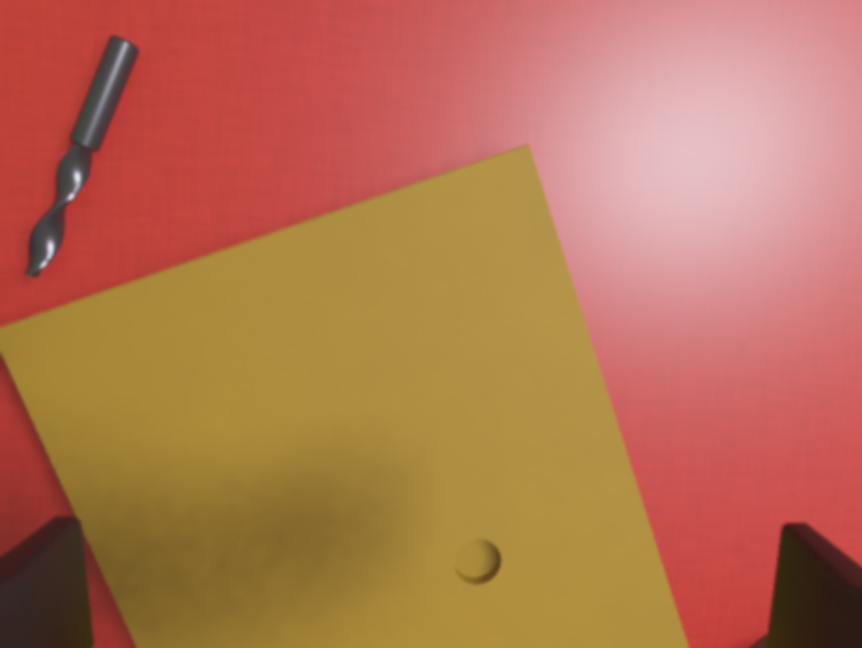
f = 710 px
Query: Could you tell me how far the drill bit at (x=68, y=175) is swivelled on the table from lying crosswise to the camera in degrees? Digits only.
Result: 66
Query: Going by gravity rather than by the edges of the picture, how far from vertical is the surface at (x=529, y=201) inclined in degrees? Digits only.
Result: 90
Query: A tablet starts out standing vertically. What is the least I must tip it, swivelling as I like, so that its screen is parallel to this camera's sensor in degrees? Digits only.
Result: 81
